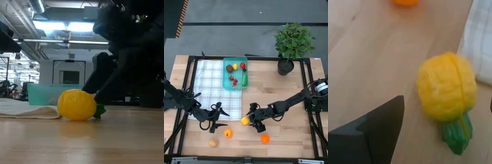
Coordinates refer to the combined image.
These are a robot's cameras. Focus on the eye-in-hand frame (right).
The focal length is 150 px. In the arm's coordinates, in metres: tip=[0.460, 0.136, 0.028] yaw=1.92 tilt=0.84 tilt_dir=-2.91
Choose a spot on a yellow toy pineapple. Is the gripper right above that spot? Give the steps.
Yellow toy pineapple: at (447, 89)
Going straight down, the gripper lands at: (445, 105)
Offset right in the picture ≈ 0.000 m
Offset up in the picture ≈ 0.009 m
Picture right, in the arm's axes = (cos(yaw), sin(yaw)) = (cos(1.92), sin(1.92)) = (-0.342, 0.940)
Picture up, in the arm's axes = (-sin(yaw), cos(yaw)) = (-0.940, -0.342)
Move = offset right × picture right + offset up × picture up = 0.000 × (-0.342, 0.940) + 0.009 × (-0.940, -0.342) = (-0.008, -0.003) m
Target = tip + move = (0.460, 0.136) + (-0.008, -0.003) = (0.452, 0.133) m
Length of the move = √((-0.008)² + (-0.003)²) = 0.009 m
Lined up (within 0.02 m)? 0.009 < 0.02, so yes
